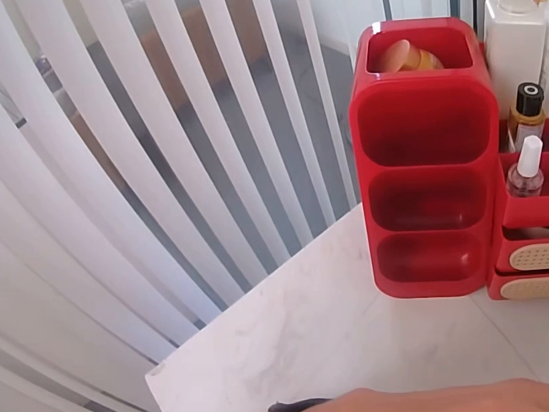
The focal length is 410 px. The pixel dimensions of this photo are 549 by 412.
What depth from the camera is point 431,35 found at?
336 mm

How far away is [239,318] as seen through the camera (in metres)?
0.498

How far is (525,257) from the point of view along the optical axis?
0.315 m

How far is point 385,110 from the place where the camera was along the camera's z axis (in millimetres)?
324

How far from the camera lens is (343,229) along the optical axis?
524mm

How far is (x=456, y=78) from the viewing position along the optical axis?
0.946 feet
